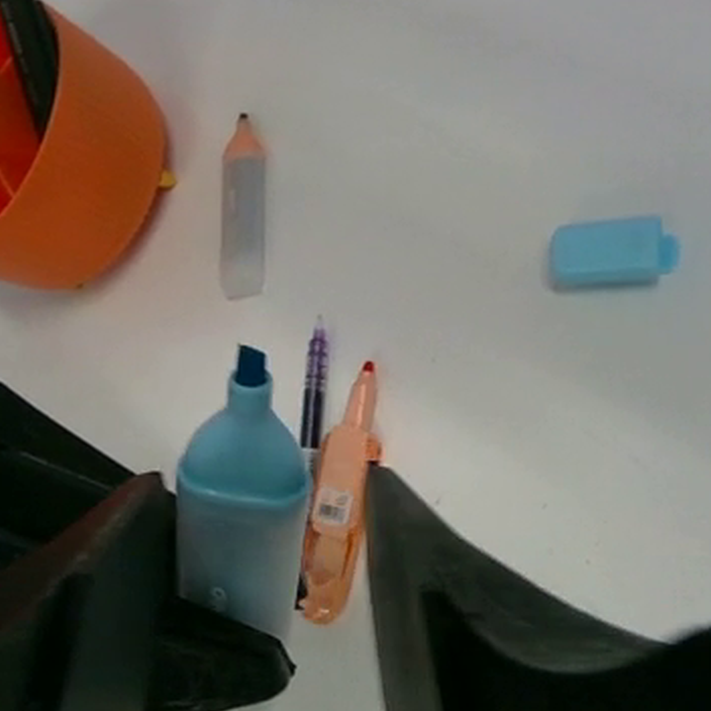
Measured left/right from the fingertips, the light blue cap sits 4.9 inches right.
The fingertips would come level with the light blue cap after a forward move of 5.9 inches.
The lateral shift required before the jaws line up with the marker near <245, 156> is 0.7 inches left.
